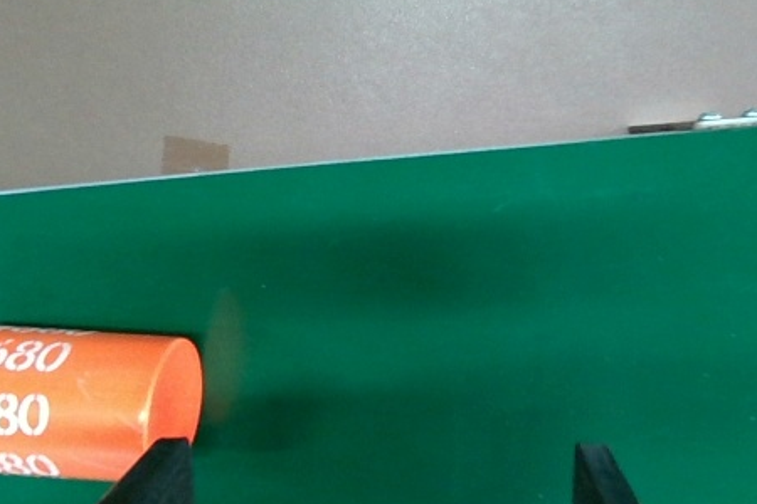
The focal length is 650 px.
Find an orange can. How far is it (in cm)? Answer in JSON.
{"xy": [7, 400], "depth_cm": 19.1}
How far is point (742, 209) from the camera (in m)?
0.212
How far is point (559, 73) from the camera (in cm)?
27.6
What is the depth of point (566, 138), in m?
0.280
